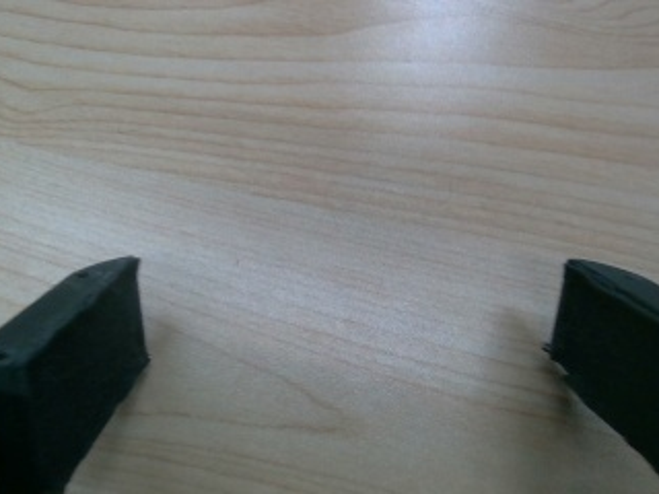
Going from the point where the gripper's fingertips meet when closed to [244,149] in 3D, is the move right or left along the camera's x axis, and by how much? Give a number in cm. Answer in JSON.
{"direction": "left", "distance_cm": 2.8}

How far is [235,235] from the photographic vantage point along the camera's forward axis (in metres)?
0.111

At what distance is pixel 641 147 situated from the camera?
0.426 feet

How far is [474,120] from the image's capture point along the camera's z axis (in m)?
0.131

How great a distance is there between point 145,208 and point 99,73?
5.2cm

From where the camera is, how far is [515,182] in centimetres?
12.3

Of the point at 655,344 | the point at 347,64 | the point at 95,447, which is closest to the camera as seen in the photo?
the point at 655,344

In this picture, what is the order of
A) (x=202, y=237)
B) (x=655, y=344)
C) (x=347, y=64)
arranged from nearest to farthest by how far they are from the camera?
(x=655, y=344) < (x=202, y=237) < (x=347, y=64)

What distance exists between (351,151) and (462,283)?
0.046 metres

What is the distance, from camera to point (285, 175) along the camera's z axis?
120 millimetres

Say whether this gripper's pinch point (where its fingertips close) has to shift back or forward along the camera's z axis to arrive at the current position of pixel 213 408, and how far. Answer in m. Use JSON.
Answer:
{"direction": "back", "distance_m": 0.019}

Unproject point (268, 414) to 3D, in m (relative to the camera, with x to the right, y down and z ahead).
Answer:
(-0.013, 0.035, 0.094)

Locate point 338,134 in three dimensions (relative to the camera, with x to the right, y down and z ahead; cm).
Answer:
(0.2, -3.2, 12.7)

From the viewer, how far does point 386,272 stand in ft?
0.359

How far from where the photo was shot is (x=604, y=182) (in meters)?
0.124

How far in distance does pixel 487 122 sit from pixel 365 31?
5.0 cm

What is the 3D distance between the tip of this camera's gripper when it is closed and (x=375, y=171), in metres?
0.030

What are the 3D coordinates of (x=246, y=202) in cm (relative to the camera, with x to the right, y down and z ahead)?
(-2.2, -1.1, 11.6)

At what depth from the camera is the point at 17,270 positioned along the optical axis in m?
0.104

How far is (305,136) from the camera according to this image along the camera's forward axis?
12.6cm

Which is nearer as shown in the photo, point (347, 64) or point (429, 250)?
point (429, 250)

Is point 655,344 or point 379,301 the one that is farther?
point 379,301

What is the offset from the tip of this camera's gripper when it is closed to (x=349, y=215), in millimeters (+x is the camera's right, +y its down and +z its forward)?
(1, -15, 3)

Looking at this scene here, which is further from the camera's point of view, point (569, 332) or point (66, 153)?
point (66, 153)

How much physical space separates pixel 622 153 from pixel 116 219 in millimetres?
139

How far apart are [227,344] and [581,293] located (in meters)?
0.071

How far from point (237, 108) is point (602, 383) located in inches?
4.32
